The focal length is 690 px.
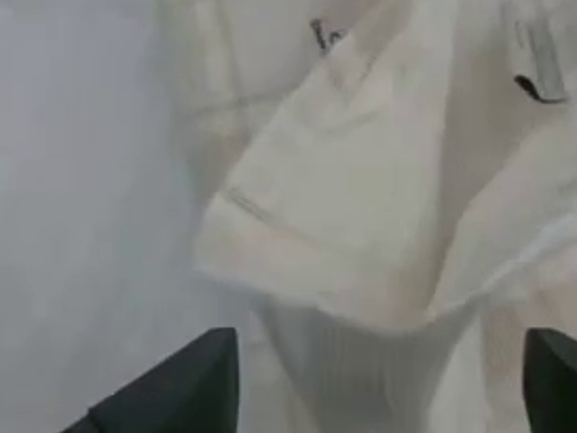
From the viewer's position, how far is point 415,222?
210 millimetres

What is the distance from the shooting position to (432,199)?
212 millimetres

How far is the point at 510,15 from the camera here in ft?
0.753

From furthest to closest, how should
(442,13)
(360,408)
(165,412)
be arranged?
(442,13), (360,408), (165,412)

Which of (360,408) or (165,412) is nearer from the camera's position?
(165,412)

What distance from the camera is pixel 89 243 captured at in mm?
239

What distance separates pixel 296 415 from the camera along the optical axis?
201 millimetres

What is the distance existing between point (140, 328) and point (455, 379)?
0.102m

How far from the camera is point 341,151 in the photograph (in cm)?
22.0

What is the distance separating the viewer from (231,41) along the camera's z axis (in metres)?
0.253

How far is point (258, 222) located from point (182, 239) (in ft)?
0.098

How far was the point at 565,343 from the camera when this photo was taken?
9.7 centimetres

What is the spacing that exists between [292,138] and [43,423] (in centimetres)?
12.2

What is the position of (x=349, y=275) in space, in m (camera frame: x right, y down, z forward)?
(0.019, 0.018, 0.206)

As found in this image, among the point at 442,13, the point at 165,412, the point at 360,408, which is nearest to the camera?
the point at 165,412

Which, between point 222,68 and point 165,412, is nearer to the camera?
point 165,412

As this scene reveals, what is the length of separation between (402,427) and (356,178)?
0.077 meters

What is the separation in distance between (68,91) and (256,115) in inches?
3.06

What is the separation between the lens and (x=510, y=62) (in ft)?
0.729

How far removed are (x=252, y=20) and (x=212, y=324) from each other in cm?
11.3

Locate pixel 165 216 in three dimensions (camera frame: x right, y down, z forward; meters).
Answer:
(-0.042, 0.000, 0.236)

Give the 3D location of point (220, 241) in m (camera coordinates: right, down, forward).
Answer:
(-0.021, 0.008, 0.219)

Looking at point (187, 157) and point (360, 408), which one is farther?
point (187, 157)
